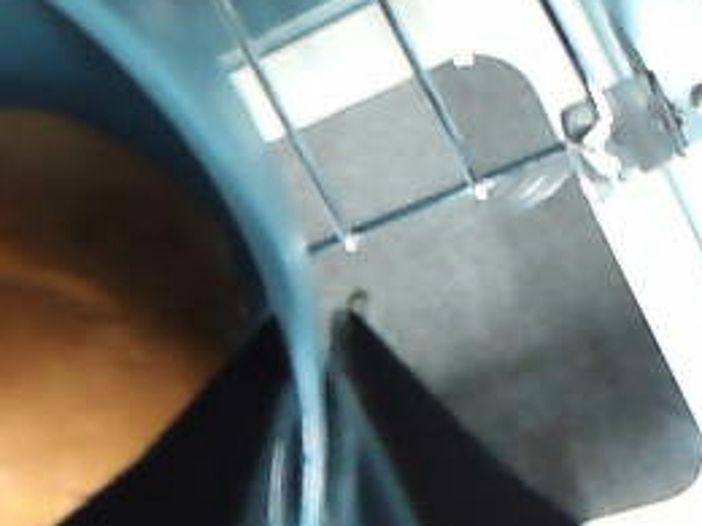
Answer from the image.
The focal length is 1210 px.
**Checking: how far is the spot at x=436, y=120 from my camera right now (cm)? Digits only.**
26.2

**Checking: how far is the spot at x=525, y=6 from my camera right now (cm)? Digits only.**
23.1

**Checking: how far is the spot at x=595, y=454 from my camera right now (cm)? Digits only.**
28.1

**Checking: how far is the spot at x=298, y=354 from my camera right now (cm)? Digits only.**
12.0

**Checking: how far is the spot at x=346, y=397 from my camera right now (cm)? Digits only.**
11.2

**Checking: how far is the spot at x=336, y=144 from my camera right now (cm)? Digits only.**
27.2

